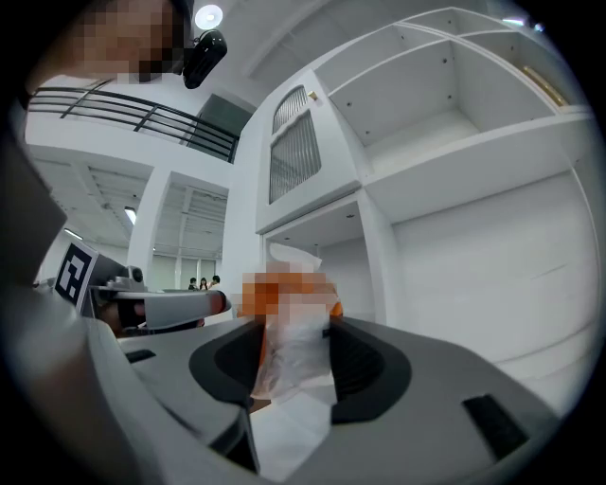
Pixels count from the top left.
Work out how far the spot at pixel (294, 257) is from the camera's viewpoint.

0.122 metres.

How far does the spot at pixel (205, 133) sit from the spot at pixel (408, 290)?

2.974 metres.

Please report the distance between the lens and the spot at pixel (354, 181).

0.197 metres.

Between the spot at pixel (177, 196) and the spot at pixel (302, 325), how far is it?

2.642 metres.

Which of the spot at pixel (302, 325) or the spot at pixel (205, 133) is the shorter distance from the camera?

The spot at pixel (302, 325).

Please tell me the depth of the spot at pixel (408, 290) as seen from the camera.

0.321 metres.

